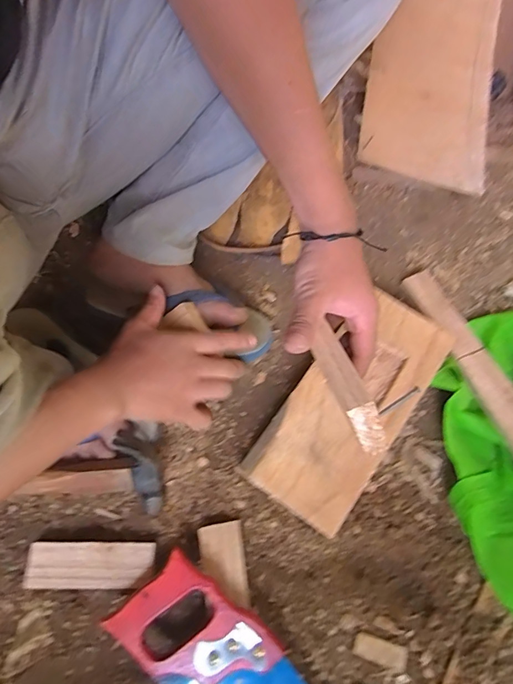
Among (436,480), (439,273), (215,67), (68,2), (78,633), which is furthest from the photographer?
(439,273)

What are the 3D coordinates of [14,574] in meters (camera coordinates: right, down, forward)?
(-0.245, 0.235, 0.422)

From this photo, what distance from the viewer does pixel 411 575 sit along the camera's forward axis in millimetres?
442

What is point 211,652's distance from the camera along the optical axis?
370mm

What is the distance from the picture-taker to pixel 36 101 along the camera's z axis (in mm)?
334

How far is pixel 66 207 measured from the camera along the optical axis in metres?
0.385

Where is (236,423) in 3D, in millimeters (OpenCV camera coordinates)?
(-24, 98, 501)

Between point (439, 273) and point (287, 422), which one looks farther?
point (439, 273)

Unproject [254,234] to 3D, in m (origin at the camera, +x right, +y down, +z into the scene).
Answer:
(-0.003, -0.151, 0.588)

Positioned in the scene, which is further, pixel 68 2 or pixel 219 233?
pixel 219 233

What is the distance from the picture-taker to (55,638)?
40.5cm

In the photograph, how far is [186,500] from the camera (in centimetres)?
46.3

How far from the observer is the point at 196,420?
41.1cm

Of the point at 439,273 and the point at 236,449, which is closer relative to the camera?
the point at 236,449

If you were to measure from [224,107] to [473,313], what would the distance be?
409mm

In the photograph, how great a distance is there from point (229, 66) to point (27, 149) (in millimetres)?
178

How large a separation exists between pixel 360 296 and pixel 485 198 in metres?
0.453

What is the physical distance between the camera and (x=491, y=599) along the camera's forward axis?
425 millimetres

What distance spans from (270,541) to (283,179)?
365 mm

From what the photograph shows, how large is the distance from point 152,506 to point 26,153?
0.360 metres

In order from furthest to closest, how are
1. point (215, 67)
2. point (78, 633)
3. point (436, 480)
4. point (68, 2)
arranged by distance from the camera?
point (436, 480), point (78, 633), point (68, 2), point (215, 67)

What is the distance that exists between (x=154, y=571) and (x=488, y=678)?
1.115ft

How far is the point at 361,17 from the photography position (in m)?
0.327
